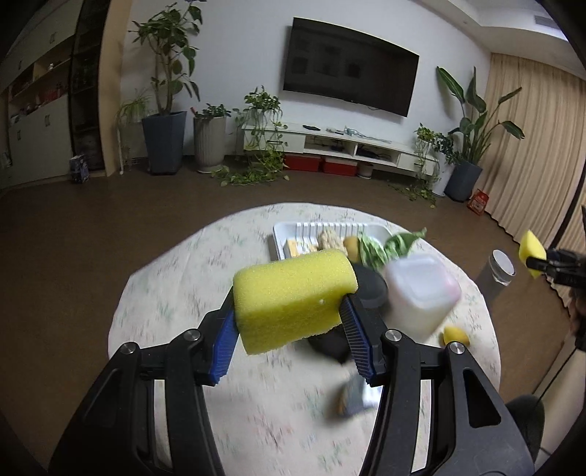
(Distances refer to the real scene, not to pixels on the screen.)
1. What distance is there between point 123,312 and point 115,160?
approximately 7.3 feet
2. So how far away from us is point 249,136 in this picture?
approximately 5.4 feet
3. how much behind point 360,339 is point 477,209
approximately 6.5 feet
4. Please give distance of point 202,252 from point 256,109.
approximately 5.2 feet
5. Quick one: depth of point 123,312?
approximately 0.9 feet
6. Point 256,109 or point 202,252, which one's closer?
point 202,252
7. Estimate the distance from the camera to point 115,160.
approximately 5.4 feet
